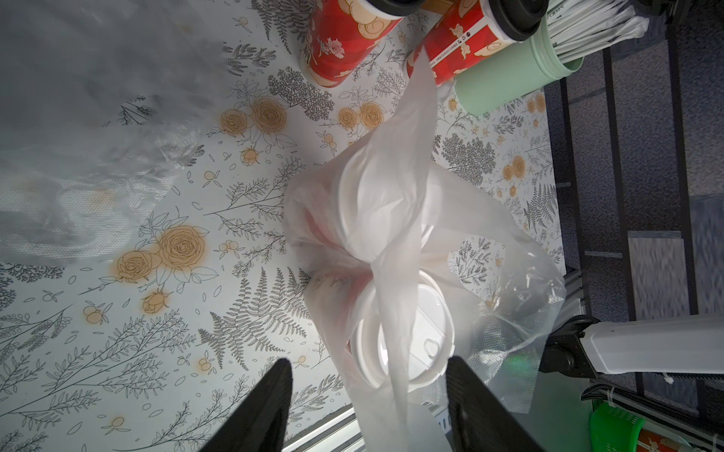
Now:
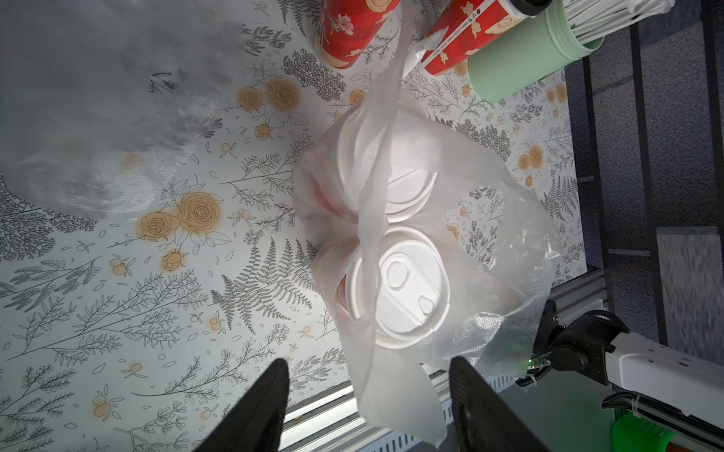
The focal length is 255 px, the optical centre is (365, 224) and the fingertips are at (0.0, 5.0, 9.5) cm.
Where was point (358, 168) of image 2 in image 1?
[366, 219]
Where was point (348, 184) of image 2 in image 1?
[354, 233]
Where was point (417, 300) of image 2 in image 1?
[424, 344]
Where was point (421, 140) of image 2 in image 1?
[427, 186]
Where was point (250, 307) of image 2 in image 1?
[242, 343]
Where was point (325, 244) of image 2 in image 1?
[318, 272]
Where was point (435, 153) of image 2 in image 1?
[438, 201]
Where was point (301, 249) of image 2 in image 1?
[293, 277]
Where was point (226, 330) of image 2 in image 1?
[217, 369]
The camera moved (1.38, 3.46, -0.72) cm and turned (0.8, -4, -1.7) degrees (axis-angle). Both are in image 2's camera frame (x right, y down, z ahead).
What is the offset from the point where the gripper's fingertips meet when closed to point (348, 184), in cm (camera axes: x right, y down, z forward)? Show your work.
In image 1: (354, 233)
Lens distortion: small
Without the rotation = (354, 233) rotated by (-0.8, 4, 1.7) degrees = (371, 236)
Disparity in y = 236 − 184 = 52 px
Pixels from centre = 236 − 224 = 12 px
Depth = (focal length × move down − pixels from centre × move ahead) / disparity = (255 × 3.46 − 12 × (-0.72)) / 52 = (882.3 − (-8.64)) / 52 = 890.94 / 52 = 17.1 cm
Right of the camera = (x − centre x) × depth / focal length = (348 − 365) × 17.1 / 255 = -1.1 cm
Down from the camera = (y − centre y) × depth / focal length = (184 − 224) × 17.1 / 255 = -2.7 cm
From the fingertips = (right, down, depth) − fingertips = (-1.1, -2.7, 17.1) − (0.0, 5.0, 9.5) = (-1.1, -7.7, 7.6) cm
Between the fingers? no
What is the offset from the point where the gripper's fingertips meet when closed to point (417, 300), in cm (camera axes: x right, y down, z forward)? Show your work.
In image 1: (424, 344)
Lens distortion: small
Without the rotation = (424, 344) rotated by (-0.8, 4, 1.7) degrees = (440, 353)
Disparity in y = 353 − 300 = 53 px
Pixels from centre = 353 − 224 = 129 px
Depth = (focal length × move down − pixels from centre × move ahead) / disparity = (255 × 3.46 − 129 × (-0.72)) / 53 = (882.3 − (-92.88)) / 53 = 975.18 / 53 = 18.4 cm
Right of the camera ≈ 3.8 cm
Down from the camera ≈ 5.1 cm
From the fingertips = (right, down, depth) − fingertips = (3.8, 5.1, 18.4) − (0.0, 5.0, 9.5) = (3.8, 0.1, 8.9) cm
Between the fingers? no
